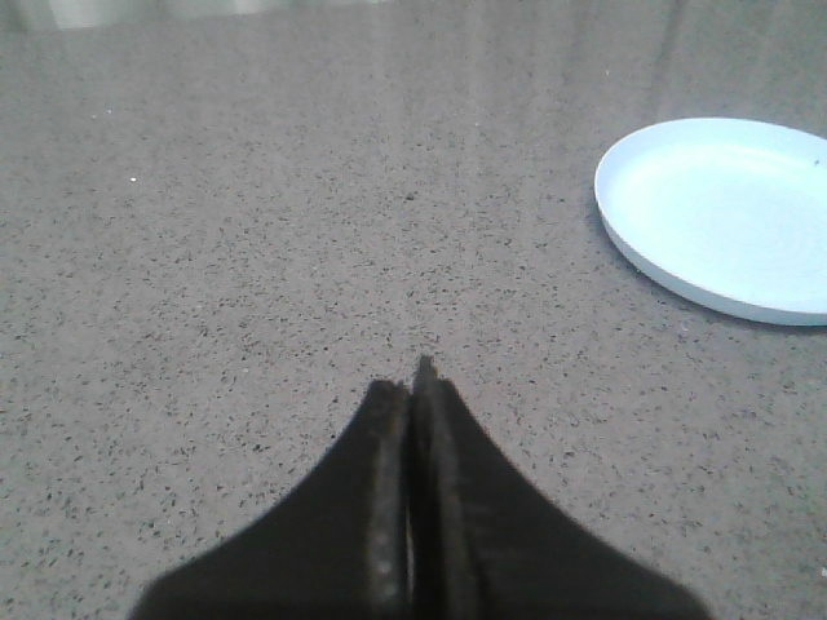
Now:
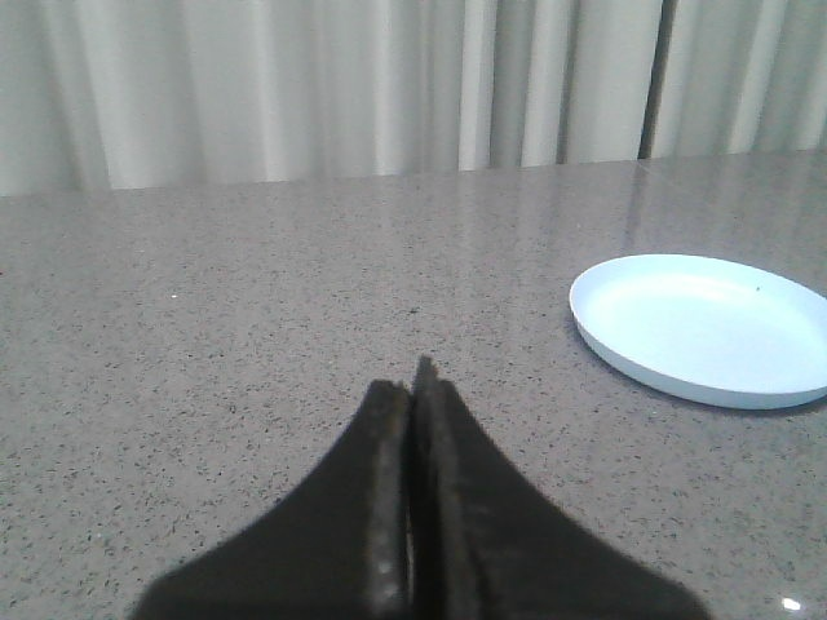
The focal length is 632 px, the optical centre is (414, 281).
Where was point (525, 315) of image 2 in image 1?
[539, 200]
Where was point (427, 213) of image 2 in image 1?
[426, 58]
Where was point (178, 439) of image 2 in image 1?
[144, 371]
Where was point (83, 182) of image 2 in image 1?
[24, 22]
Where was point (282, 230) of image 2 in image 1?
[256, 85]
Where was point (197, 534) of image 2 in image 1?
[168, 490]
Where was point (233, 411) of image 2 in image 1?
[204, 333]
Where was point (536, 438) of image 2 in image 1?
[549, 365]
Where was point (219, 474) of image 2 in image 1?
[190, 415]
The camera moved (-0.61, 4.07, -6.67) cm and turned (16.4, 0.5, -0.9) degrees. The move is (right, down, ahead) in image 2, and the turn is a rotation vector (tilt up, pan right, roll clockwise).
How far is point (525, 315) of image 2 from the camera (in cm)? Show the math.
Same point in image 1: (539, 200)
Lens distortion: small
Without the rotation = (539, 200) rotated by (-16.4, -0.5, 0.9) degrees = (534, 384)
Shift in y = 384 - 315 = 69 px
Pixels from centre = 384 - 281 = 103 px
Depth = (focal length * move down - pixels from centre * move ahead) / shift = (632 * 4.07 - 103 * (-6.67)) / 69 = (2572.24 - (-687.01)) / 69 = 3259.25 / 69 = 47.2 cm
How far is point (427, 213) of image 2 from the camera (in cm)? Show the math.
Same point in image 1: (426, 58)
Lens distortion: small
Without the rotation = (426, 58) rotated by (-16.4, -0.5, 0.9) degrees = (422, 248)
Shift in y = 248 - 213 = 35 px
Pixels from centre = 248 - 281 = -33 px
Depth = (focal length * move down - pixels from centre * move ahead) / shift = (632 * 4.07 - (-33) * (-6.67)) / 35 = (2572.24 - 220.11) / 35 = 2352.13 / 35 = 67.2 cm
